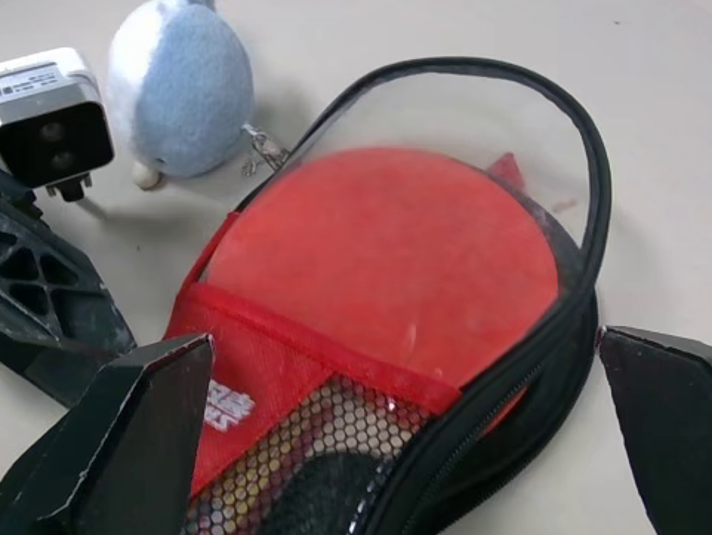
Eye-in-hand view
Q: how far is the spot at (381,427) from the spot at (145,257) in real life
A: 14.4 cm
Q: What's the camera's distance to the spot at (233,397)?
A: 18.1 cm
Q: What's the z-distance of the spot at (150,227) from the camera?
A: 27.1 cm
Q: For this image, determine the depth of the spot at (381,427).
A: 17.5 cm
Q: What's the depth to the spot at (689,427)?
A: 7.7 cm
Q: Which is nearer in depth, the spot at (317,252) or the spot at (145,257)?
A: The spot at (317,252)
